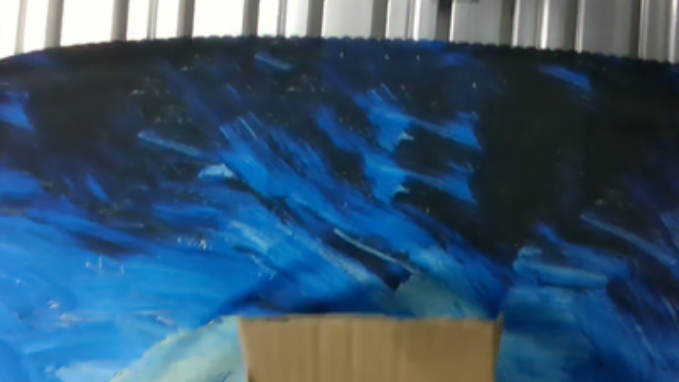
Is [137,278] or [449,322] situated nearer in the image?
[449,322]

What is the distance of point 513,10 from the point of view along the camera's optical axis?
46.5 centimetres

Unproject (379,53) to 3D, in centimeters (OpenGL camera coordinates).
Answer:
(2.4, 8.2, -45.5)

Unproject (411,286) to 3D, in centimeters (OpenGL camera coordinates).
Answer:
(4.2, -5.6, -44.3)

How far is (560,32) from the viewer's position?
464 millimetres

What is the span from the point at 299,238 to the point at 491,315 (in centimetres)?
12.2

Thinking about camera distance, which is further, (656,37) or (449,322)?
(656,37)

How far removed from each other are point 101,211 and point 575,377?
11.65 inches

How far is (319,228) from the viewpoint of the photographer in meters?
0.45

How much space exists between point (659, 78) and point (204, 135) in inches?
10.58

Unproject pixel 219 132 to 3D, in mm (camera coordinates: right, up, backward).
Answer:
(-71, 35, -454)

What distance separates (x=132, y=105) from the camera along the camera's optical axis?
453 mm

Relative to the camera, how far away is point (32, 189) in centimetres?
45.0

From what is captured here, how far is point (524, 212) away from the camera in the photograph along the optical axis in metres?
0.45

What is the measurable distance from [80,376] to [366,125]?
8.81 inches

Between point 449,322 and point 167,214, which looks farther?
point 167,214

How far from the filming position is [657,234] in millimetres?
453

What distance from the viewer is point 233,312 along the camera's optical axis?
445mm

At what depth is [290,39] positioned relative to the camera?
455 mm

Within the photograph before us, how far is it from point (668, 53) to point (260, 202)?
0.26 metres

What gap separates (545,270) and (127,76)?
272 mm
